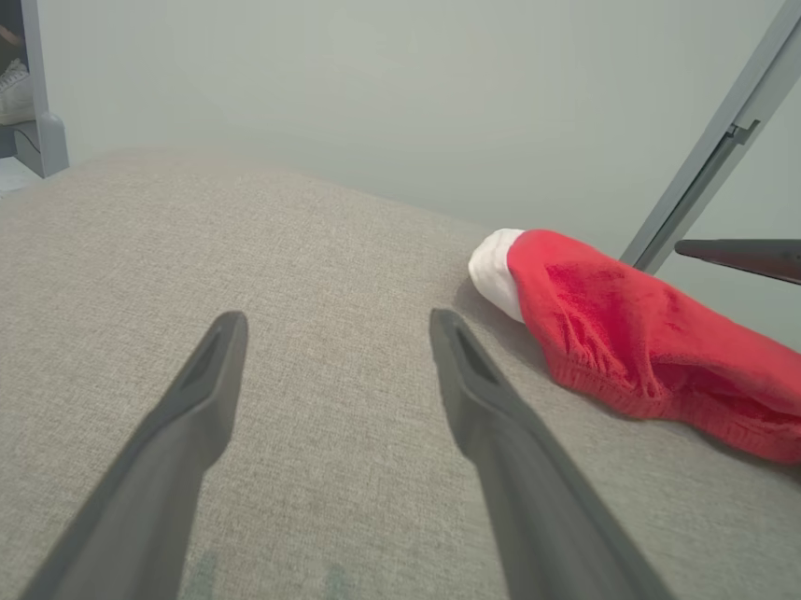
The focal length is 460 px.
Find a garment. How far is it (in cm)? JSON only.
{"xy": [637, 355], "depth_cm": 23.5}
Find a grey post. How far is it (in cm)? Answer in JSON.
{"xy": [756, 93], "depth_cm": 57.4}
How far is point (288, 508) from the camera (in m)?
0.177
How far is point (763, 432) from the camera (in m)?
0.233
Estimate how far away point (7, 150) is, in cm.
105.0
